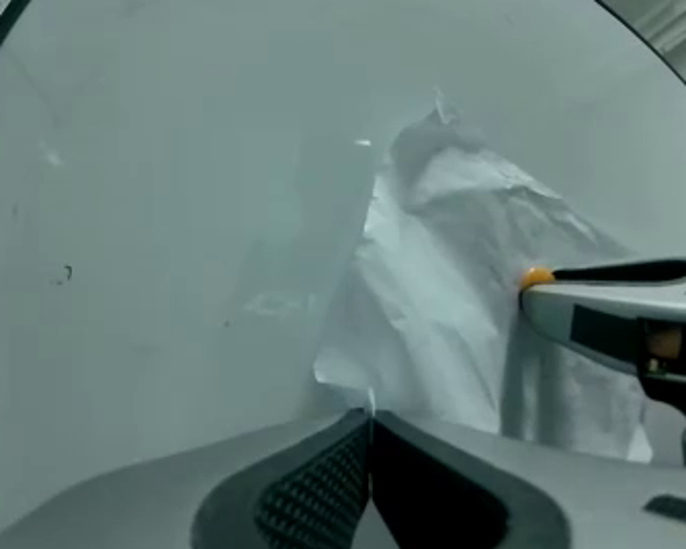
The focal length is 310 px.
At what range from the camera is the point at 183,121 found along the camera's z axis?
0.454 feet

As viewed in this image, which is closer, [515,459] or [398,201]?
[515,459]

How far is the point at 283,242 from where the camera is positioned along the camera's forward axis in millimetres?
141

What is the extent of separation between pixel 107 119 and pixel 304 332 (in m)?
0.148

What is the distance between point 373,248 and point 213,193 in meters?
0.080

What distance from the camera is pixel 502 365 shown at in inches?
6.16

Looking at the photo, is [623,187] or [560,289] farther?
[623,187]

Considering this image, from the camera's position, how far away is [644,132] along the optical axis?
26.7 centimetres

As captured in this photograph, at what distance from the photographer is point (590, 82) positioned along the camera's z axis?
0.245 metres

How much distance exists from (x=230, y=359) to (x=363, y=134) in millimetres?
132

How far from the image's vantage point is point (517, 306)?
16.5 centimetres

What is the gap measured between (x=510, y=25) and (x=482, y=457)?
352 mm

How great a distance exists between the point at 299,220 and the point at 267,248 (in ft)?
0.068

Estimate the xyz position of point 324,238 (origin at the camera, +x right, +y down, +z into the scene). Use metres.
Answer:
(-0.009, -0.017, 0.146)

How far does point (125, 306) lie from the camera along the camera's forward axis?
0.397ft

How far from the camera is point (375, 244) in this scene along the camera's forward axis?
0.147 metres

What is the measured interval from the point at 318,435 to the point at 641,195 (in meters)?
0.371

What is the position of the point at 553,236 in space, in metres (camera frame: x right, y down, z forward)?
(0.143, -0.025, 0.182)

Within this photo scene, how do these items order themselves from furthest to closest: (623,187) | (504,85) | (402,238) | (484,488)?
(623,187)
(504,85)
(402,238)
(484,488)

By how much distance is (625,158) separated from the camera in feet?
0.773

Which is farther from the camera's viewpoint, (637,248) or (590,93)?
(590,93)

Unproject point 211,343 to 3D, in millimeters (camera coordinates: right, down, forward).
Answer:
(-56, 30, 127)

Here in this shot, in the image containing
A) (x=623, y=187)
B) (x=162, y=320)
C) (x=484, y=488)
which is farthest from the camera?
(x=623, y=187)
